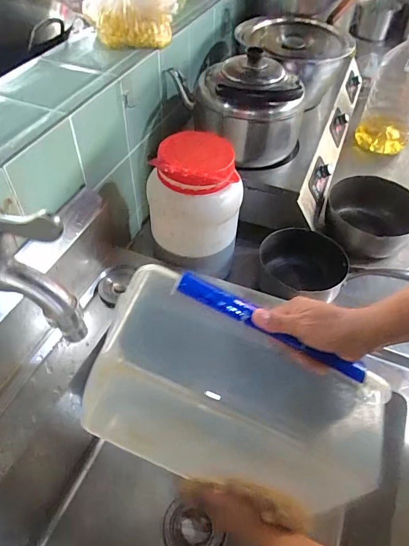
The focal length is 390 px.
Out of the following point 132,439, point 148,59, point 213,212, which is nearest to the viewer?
point 132,439

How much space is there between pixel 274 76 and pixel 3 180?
21.45 inches

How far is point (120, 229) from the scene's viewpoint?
89.0 cm

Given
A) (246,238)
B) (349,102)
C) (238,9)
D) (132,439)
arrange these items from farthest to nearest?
1. (349,102)
2. (238,9)
3. (246,238)
4. (132,439)

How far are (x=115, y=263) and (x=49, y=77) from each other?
332 mm

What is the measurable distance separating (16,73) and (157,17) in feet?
0.918

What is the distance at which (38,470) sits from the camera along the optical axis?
0.648 metres

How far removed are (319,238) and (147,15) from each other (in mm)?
542

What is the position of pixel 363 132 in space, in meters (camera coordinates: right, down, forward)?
(0.469, -0.412, 1.181)

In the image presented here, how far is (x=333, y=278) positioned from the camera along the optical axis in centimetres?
86.9

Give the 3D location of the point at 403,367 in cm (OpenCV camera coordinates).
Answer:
(32.0, 15.3, 61.8)

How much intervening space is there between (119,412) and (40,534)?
1.065ft

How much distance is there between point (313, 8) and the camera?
1017 mm

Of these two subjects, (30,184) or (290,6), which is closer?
(30,184)

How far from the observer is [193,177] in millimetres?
629

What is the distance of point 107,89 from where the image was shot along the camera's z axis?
686 mm

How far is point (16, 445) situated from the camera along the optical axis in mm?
619

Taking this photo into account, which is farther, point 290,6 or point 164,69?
point 290,6

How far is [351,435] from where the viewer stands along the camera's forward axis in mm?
509

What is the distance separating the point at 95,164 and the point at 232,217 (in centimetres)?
27.9

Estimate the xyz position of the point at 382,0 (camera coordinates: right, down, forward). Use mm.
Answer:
(640, -973, 1465)

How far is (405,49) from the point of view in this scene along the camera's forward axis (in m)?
1.051

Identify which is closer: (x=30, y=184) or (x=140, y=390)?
(x=140, y=390)
